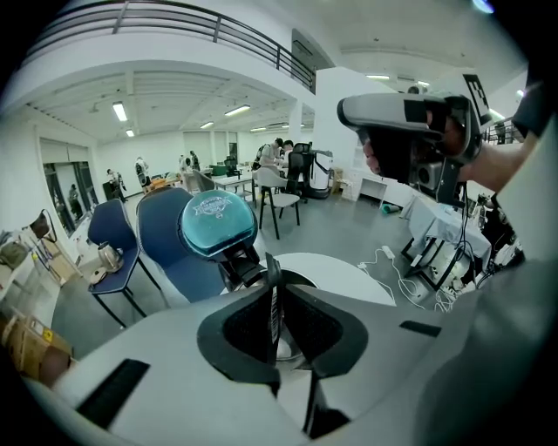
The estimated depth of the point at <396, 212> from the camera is 2.64 m.
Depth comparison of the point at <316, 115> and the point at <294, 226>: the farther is the point at <316, 115>.
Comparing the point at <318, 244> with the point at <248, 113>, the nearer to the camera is the point at <318, 244>.
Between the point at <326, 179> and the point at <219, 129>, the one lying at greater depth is the point at <219, 129>.
